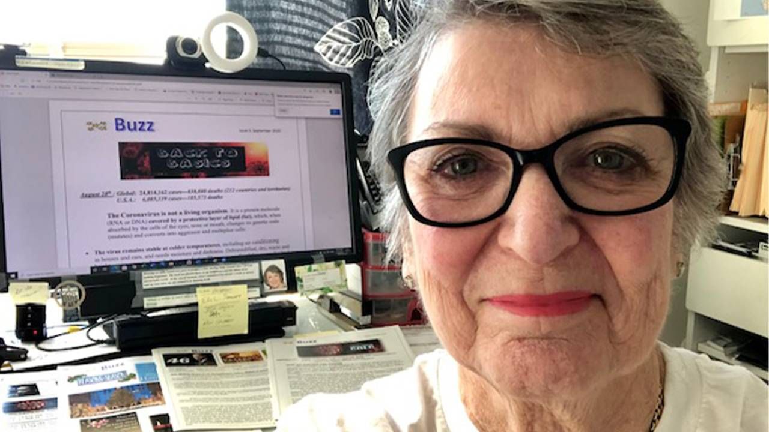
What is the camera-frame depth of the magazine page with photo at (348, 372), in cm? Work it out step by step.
Opposite edges: (272, 380), (413, 359)
Actual size parallel to the image plane ≈ 26.2 cm
Size in the image = √((413 - 272)² + (380 - 359)²) = 143 px
Focal length ≈ 680 px
Distance = focal length × actual size / size in the image = 680 × 26.2 / 143 = 124.6 cm
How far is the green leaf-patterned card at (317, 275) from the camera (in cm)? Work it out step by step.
Opposite edges: (295, 279), (346, 274)
Actual size parallel to the image plane ≈ 10.6 cm
Size in the image = √((346 - 295)² + (279 - 274)²) = 51 px
Distance = focal length × actual size / size in the image = 680 × 10.6 / 51 = 141.3 cm
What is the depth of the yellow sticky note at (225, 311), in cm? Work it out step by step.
Opposite edges: (222, 285), (222, 336)
Actual size parallel to the image plane ≈ 9.8 cm
Size in the image = 336 - 285 = 51 px
Distance = focal length × actual size / size in the image = 680 × 9.8 / 51 = 130.7 cm
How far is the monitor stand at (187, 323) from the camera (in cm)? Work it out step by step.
Opposite edges: (108, 334), (296, 317)
Actual size parallel to the image plane ≈ 35.6 cm
Size in the image = √((296 - 108)² + (334 - 317)²) = 189 px
Distance = focal length × actual size / size in the image = 680 × 35.6 / 189 = 128.1 cm
